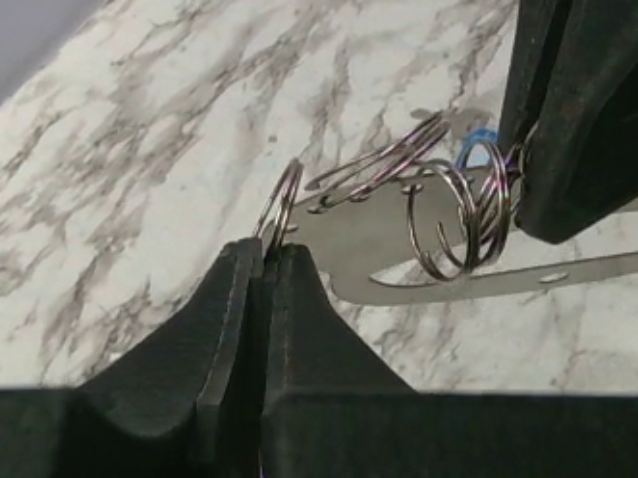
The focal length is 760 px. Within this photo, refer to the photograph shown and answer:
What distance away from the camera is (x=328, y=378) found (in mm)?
84

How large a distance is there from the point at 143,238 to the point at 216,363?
46.6 centimetres

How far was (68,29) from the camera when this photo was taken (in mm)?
712

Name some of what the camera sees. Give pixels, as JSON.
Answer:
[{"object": "end ring", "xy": [284, 199]}, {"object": "flat metal strip", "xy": [611, 265]}]

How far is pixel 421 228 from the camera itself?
0.502 ft

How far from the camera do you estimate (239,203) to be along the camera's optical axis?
0.527 m

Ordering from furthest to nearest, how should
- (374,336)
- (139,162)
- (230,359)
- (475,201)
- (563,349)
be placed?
(139,162)
(374,336)
(563,349)
(475,201)
(230,359)

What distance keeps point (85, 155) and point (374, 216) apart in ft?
1.644

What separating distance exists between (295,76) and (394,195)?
0.439 metres

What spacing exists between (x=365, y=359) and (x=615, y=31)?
53mm

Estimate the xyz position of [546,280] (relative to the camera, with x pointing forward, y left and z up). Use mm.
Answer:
(422, -125, -22)

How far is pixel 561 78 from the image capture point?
0.115 m

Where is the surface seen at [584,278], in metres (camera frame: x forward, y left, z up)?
(0.416, -0.144, -0.021)

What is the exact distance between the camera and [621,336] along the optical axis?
1.292 ft

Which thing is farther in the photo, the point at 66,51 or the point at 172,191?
the point at 66,51

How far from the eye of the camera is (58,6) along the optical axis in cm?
70.1

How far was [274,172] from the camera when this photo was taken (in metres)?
0.529

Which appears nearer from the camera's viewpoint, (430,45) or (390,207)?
(390,207)
